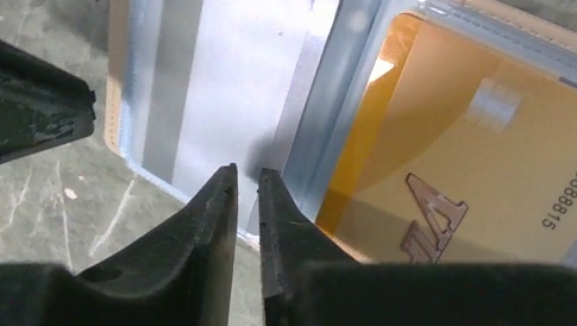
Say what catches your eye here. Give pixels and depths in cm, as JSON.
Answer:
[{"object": "golden card", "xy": [490, 152], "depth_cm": 11.8}]

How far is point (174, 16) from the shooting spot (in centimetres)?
15.1

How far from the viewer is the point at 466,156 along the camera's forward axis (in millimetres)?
121

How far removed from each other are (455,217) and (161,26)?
10.1 centimetres

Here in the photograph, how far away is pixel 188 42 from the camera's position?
0.497 feet

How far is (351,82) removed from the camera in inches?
5.09

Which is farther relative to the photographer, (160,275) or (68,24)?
(68,24)

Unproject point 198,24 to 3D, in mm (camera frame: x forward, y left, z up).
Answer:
(147, 26, 41)

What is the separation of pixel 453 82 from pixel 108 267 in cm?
8.1

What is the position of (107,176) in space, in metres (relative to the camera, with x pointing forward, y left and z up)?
(0.212, 0.075, -0.005)

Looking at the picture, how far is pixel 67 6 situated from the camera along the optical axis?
0.182 m

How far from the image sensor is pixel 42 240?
0.267 metres

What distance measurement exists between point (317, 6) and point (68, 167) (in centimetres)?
15.0

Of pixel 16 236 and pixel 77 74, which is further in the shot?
pixel 16 236

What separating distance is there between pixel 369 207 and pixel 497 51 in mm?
52

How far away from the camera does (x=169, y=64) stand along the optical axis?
16.0 centimetres

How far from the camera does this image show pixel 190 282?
7.3 cm

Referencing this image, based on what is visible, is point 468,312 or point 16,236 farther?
point 16,236
